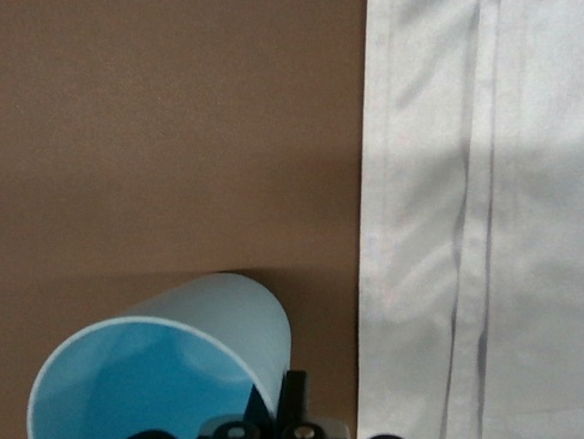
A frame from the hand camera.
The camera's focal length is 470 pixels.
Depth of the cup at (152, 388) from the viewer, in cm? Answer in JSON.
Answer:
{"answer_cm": 19.9}
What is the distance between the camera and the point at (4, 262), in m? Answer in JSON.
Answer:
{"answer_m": 0.216}
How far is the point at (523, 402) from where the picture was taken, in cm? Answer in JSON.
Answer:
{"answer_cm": 20.9}
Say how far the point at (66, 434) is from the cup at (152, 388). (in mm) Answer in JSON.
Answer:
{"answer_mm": 47}
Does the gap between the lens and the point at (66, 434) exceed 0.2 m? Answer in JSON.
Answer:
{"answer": false}
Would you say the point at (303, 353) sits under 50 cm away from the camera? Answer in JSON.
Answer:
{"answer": true}
